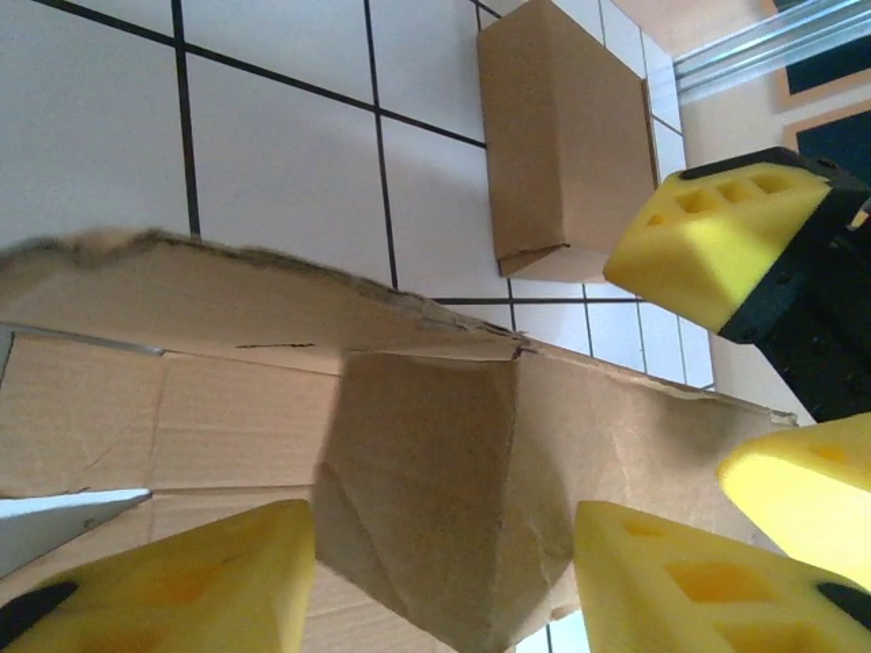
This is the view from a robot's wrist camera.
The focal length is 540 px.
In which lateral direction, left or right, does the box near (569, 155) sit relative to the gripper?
That's right.

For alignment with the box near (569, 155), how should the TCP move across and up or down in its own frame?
Shift 3.0 in to the right and 0.9 in up.

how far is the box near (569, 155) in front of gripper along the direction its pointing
10.3 in from the fingertips.

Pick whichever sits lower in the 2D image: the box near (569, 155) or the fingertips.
The fingertips are lower in the 2D image.

